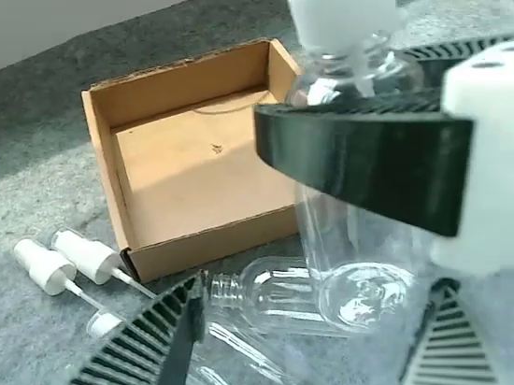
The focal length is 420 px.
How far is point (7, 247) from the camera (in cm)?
28.8
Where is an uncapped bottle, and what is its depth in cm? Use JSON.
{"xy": [277, 294], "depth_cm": 25.3}
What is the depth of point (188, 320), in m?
0.122
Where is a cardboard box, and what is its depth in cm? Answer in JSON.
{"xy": [183, 77], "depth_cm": 33.2}
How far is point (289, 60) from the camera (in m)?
0.314
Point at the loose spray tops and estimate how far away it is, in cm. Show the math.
Position in the image: (43, 266)
Edges: (44, 291), (70, 262)
Size in pixels = √((70 - 44)² + (291 - 262)²) = 39 px
Physical size ≈ 2.3 cm
Distance = focal length · physical size / size in pixels = 420 · 2.3 / 39 = 24.8 cm
